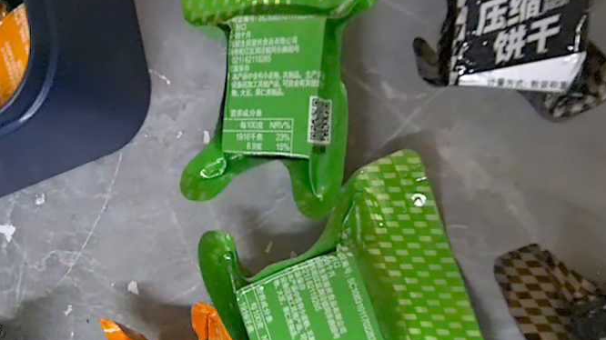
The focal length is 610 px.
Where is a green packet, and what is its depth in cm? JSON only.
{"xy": [359, 306], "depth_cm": 18.4}
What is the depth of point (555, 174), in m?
0.179
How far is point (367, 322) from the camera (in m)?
0.183
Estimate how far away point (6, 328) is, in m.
0.257
